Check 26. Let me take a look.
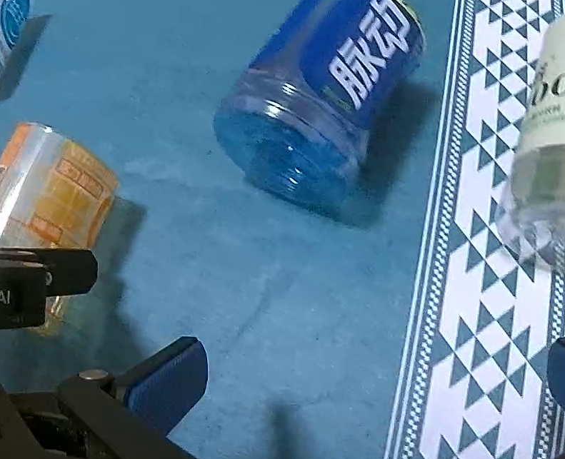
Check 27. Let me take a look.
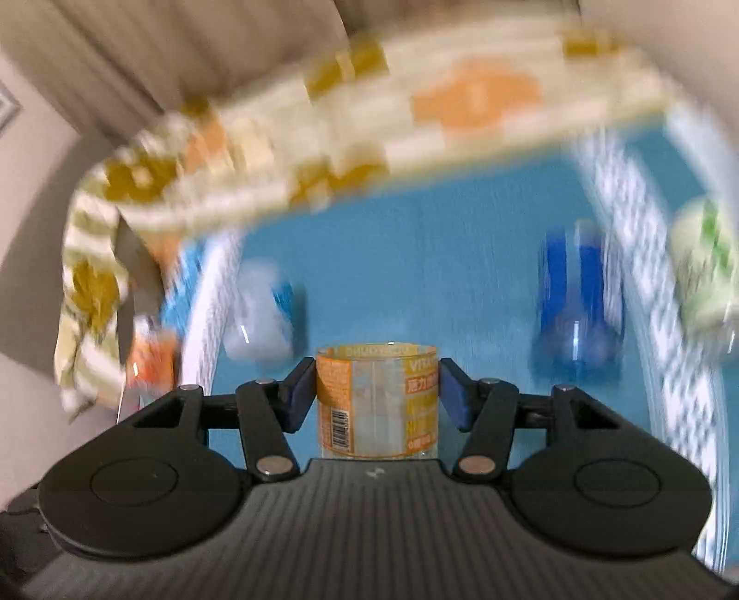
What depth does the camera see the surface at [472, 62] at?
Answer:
73.1 centimetres
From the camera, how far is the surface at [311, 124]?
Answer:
86.0 centimetres
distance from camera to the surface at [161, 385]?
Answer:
31.6 centimetres
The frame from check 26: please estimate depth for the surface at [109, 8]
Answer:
33.3 centimetres
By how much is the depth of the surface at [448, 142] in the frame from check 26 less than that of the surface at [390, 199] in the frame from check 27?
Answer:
11.7 centimetres
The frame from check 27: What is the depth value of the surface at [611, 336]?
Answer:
16.5 centimetres
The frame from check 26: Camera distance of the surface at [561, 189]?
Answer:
17.5 centimetres
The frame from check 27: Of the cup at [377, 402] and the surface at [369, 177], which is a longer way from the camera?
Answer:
the surface at [369, 177]
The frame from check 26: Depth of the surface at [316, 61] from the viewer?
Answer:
19.8 centimetres
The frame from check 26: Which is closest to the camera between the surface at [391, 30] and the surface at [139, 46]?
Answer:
the surface at [391, 30]
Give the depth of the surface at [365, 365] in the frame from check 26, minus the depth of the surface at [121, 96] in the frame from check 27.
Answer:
-86.1 centimetres
